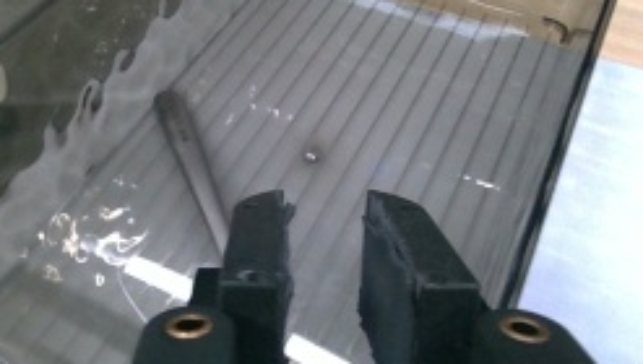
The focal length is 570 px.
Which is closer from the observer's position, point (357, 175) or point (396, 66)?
point (357, 175)

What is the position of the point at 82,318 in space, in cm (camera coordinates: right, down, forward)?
(-8.2, 4.7, 18.7)

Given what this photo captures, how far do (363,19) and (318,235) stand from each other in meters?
0.124

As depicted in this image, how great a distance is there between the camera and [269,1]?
287 mm

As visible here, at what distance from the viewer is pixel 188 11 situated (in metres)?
0.244

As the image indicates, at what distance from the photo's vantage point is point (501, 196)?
0.731 ft

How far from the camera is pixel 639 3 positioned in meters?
0.315

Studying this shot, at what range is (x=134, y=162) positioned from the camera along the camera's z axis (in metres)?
0.224

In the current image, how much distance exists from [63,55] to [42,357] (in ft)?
0.332

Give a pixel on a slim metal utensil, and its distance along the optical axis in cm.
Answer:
(188, 157), 22.6 cm

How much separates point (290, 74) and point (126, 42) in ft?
0.247

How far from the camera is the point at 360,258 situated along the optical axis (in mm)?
204

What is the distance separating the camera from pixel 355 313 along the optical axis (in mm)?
192

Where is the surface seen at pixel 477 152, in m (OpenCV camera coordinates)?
(0.062, -0.012, 0.235)

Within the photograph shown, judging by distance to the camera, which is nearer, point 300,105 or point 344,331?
point 344,331

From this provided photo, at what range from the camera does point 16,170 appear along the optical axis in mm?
184

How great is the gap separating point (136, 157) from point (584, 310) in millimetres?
173

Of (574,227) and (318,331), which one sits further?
(574,227)
